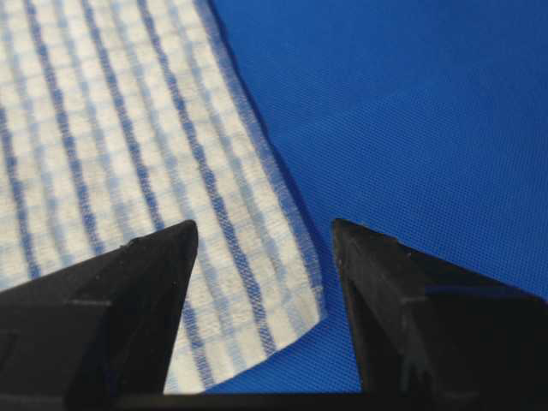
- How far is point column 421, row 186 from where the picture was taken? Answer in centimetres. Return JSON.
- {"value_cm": 24}
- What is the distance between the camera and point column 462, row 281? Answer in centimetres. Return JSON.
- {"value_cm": 9}
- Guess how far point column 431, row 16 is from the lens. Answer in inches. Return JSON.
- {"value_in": 11}
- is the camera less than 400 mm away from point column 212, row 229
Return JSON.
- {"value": true}
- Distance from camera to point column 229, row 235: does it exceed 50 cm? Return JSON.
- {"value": false}
